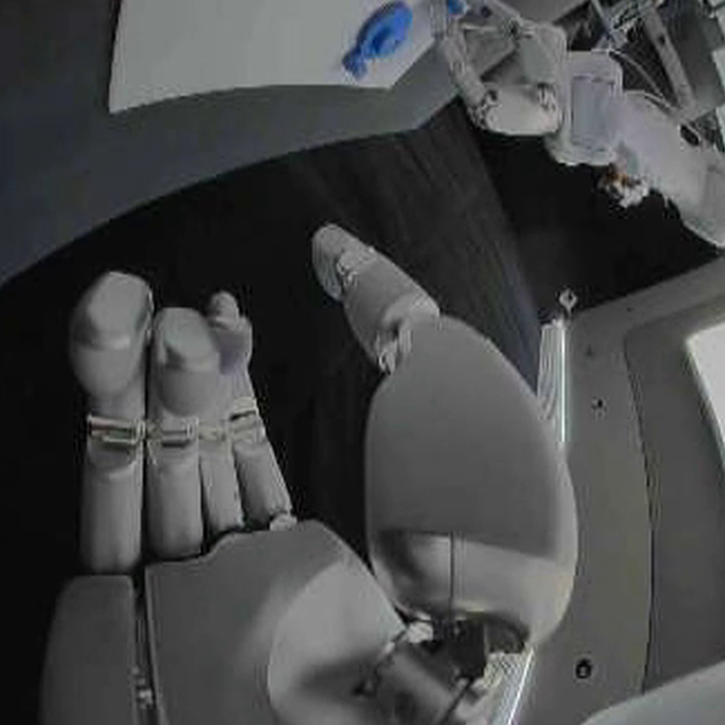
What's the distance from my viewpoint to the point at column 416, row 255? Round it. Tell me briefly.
Approximately 1.27 m.
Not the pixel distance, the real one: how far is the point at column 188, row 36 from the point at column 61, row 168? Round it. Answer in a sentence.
I'd say 0.11 m.
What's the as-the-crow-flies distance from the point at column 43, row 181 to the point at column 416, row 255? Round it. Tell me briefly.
Looks like 1.27 m.
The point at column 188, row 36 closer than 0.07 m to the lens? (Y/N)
N.
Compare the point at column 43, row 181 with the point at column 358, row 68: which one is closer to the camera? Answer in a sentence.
The closer one is the point at column 43, row 181.
